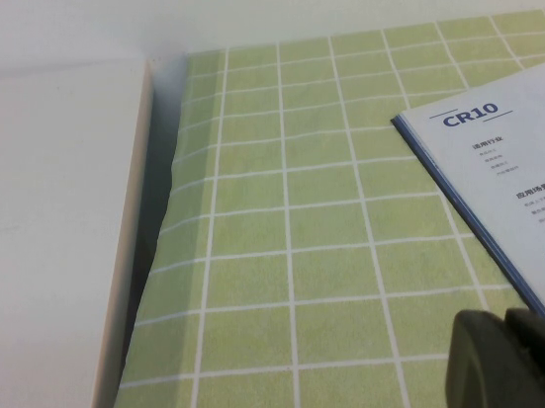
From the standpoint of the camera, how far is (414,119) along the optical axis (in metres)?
0.466

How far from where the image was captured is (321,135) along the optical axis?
465mm

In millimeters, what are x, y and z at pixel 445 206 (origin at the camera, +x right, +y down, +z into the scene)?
(110, 2, 385)

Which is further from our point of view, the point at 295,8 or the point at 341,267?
the point at 295,8

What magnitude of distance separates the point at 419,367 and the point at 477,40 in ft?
1.204

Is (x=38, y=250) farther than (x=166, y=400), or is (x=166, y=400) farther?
(x=38, y=250)

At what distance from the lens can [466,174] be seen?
0.404m

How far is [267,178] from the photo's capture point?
43.1 centimetres

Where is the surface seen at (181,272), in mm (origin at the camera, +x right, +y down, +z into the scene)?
(-56, 42, 366)

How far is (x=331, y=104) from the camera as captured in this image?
0.501 m

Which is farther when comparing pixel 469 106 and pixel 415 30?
pixel 415 30

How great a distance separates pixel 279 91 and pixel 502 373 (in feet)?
1.511

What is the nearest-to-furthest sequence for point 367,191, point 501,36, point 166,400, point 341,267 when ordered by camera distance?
1. point 166,400
2. point 341,267
3. point 367,191
4. point 501,36

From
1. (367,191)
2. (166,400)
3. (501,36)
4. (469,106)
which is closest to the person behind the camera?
(166,400)

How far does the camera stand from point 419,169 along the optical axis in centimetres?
41.8

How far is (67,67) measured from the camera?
60.5 centimetres

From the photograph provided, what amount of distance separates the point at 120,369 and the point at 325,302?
4.83 inches

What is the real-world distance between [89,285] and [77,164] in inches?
5.57

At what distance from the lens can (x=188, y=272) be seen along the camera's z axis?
0.365 meters

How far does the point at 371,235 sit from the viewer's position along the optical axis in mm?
372

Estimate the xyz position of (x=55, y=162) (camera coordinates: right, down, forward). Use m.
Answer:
(-0.173, -0.033, 0.477)

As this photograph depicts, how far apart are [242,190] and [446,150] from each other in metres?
0.148

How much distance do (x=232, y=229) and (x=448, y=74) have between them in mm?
251
